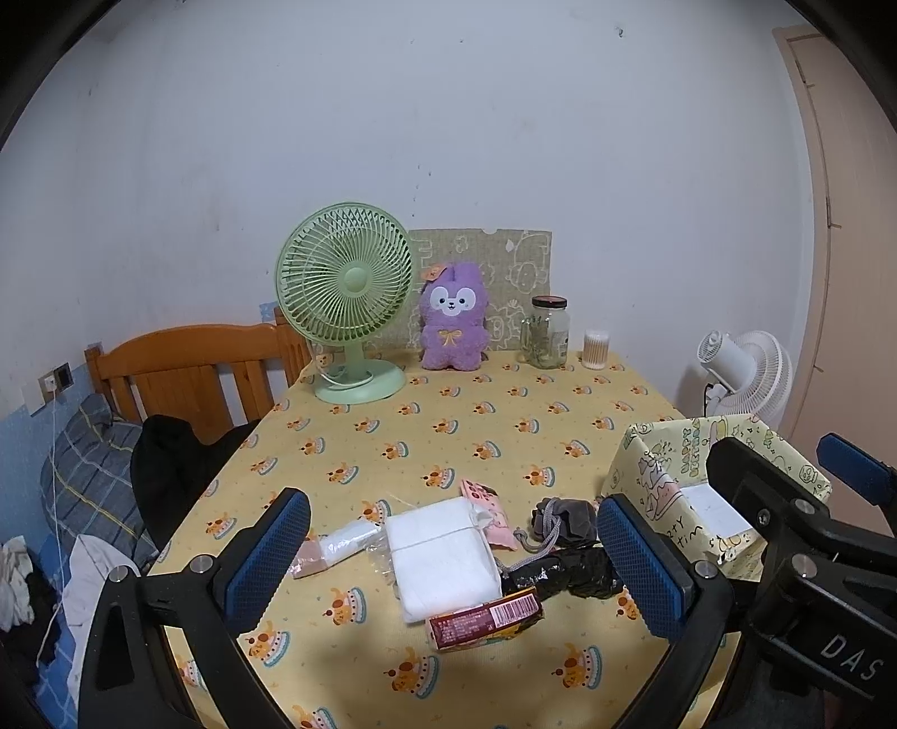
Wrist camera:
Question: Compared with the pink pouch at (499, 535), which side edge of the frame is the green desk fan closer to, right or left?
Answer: left

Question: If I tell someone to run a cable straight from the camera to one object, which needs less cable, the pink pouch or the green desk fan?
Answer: the pink pouch

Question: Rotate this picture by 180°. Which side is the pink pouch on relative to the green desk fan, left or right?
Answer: left

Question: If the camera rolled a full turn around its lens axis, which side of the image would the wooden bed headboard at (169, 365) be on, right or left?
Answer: left

